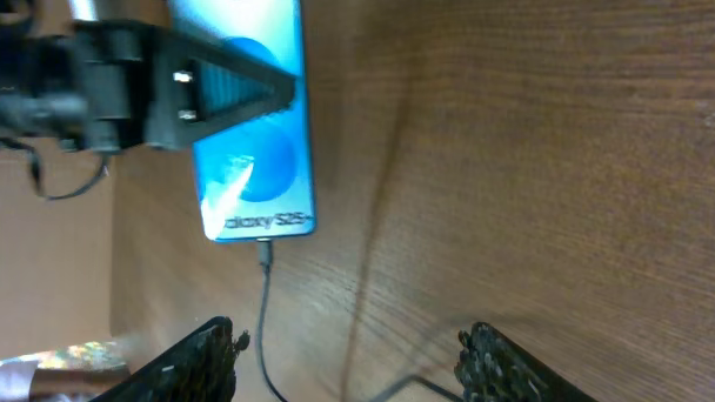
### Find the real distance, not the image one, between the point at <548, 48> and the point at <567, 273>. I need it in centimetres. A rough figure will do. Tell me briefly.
Looks like 11 cm.

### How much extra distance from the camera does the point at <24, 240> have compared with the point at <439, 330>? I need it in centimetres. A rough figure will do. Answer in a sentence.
The point at <24, 240> sits 49 cm further back.

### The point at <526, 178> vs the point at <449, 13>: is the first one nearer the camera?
Yep.

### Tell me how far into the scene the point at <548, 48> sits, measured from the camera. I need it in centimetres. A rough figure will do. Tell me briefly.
19 cm or so.

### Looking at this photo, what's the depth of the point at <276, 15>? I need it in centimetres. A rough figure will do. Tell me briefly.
21 cm or so.

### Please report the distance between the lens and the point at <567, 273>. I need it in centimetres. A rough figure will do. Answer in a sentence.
The point at <567, 273> sits about 18 cm away.

